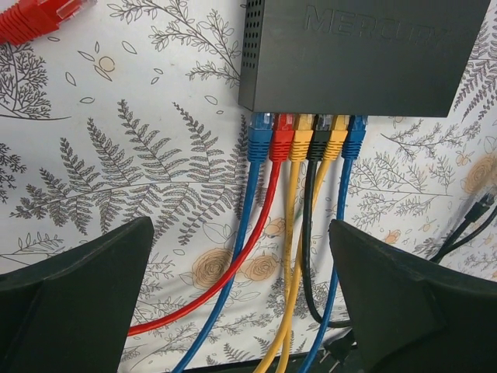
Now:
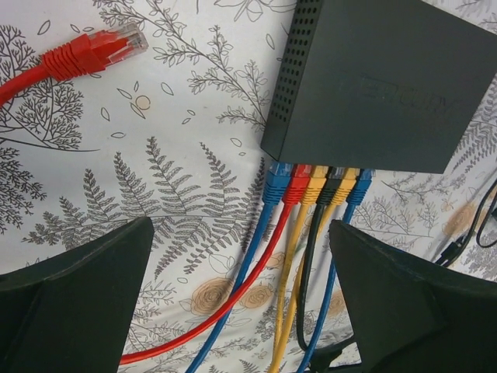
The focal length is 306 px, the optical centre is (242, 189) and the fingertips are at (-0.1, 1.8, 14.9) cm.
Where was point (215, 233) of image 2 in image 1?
[205, 200]
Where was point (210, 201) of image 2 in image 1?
[193, 165]
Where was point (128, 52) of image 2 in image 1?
[76, 6]
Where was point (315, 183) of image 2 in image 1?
[301, 135]
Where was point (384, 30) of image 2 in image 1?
out of view
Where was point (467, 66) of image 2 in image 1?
out of view
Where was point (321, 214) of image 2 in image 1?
[315, 171]
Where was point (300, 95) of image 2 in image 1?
[264, 36]
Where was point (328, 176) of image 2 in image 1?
[314, 128]
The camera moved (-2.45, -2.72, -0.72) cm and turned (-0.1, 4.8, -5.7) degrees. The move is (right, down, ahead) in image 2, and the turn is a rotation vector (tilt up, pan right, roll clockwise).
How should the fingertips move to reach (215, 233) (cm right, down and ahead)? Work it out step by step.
Same point in image 1: (205, 200)
Lens distortion: small
Without the rotation = (205, 200) rotated by (0.1, -4.8, 5.7) degrees = (178, 195)
Disparity in y = 195 - 233 = -38 px
Pixels from centre = 195 - 189 = 6 px
Depth = (focal length * move down - pixels from centre * move ahead) / disparity = (306 * (-2.72) - 6 * (-0.72)) / (-38) = (-832.32 - (-4.32)) / (-38) = -828 / (-38) = 21.8 cm
Right of the camera = (x - centre x) * depth / focal length = (215 - 242) * 21.8 / 306 = -1.9 cm
Down from the camera = (y - centre y) * depth / focal length = (233 - 189) * 21.8 / 306 = 3.1 cm
Offset = (right, down, depth) - fingertips = (-1.9, 3.1, 21.8) - (-0.1, 1.8, 14.9) = (-1.8, 1.3, 6.9) cm
If I closed now, would that point be between the fingertips? no
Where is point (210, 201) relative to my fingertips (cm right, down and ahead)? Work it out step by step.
Same point in image 1: (193, 165)
Lens distortion: small
Without the rotation = (193, 165) rotated by (0.1, -4.8, 5.7) degrees = (169, 158)
Disparity in y = 158 - 201 = -43 px
Pixels from centre = 158 - 189 = -31 px
Depth = (focal length * move down - pixels from centre * move ahead) / disparity = (306 * (-2.72) - (-31) * (-0.72)) / (-43) = (-832.32 - 22.32) / (-43) = -854.64 / (-43) = 19.9 cm
Right of the camera = (x - centre x) * depth / focal length = (210 - 242) * 19.9 / 306 = -2.1 cm
Down from the camera = (y - centre y) * depth / focal length = (201 - 189) * 19.9 / 306 = 0.8 cm
Offset = (right, down, depth) - fingertips = (-2.1, 0.8, 19.9) - (-0.1, 1.8, 14.9) = (-2.0, -1.0, 5.0) cm
If I closed now, would that point be between the fingertips? no
